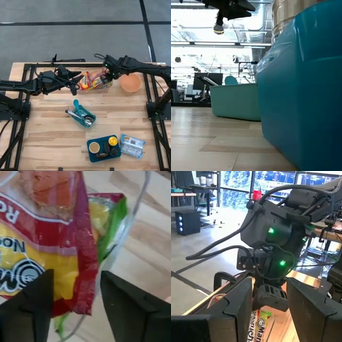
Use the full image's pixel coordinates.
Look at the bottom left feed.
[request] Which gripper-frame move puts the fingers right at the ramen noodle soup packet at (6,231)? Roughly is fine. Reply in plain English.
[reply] Relative to the jaws and in their own frame, the ramen noodle soup packet at (6,231) is 5 cm to the left, 3 cm up and 1 cm forward.
